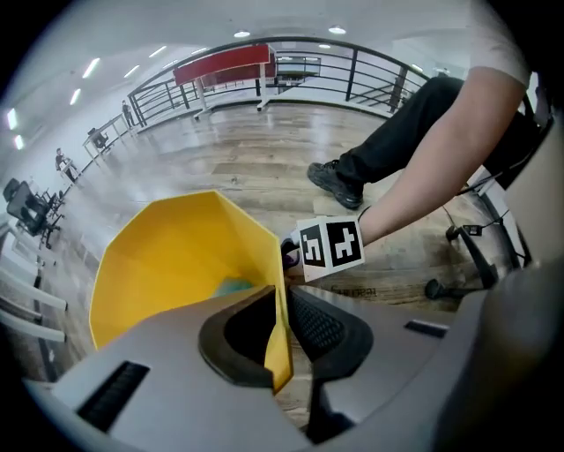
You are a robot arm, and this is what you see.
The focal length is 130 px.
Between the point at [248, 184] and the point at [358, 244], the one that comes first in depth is the point at [358, 244].
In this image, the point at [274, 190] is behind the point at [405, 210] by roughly 399 millimeters.
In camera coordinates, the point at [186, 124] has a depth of 1331 millimeters.
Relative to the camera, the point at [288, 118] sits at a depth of 1101 millimeters.
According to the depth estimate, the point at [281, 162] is 662 millimeters from the camera.
